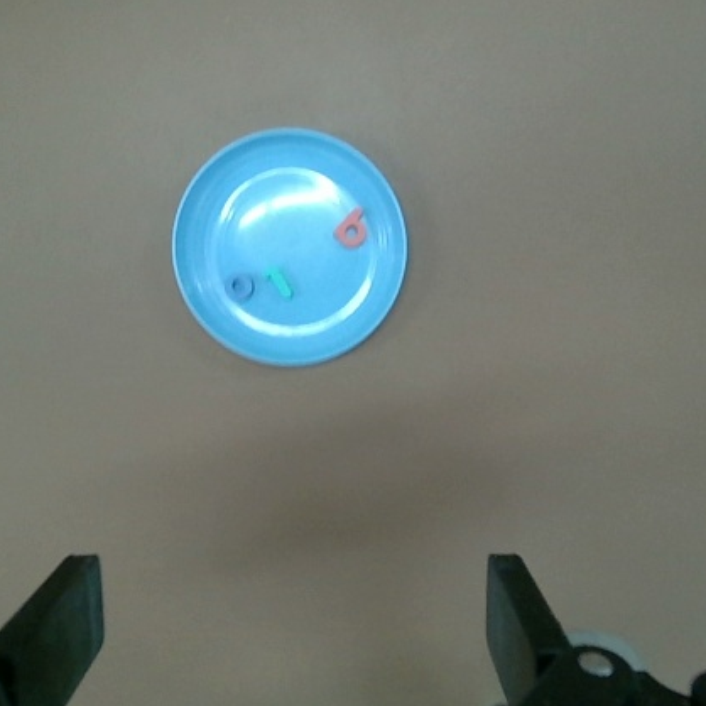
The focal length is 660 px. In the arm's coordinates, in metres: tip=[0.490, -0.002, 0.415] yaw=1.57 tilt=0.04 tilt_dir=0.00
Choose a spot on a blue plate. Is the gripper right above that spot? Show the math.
Blue plate: at (289, 238)
Where the gripper would land: (326, 331)
Gap right in the picture ≈ -0.030 m
Gap up in the picture ≈ 0.081 m
Picture right, in the arm's axes = (cos(yaw), sin(yaw)) = (cos(1.57), sin(1.57)) = (0.001, 1.000)
Picture up, in the arm's axes = (-sin(yaw), cos(yaw)) = (-1.000, 0.001)
Move = gap right * picture right + gap up * picture up = -0.030 * (0.001, 1.000) + 0.081 * (-1.000, 0.001) = (-0.081, -0.030) m
Goal = tip + move = (0.490, -0.002) + (-0.081, -0.030) = (0.409, -0.032) m
Length of the move = sqrt((-0.081)^2 + (-0.030)^2) = 0.086 m
Lined up (within 0.02 m)? 0.086 >= 0.02, so no
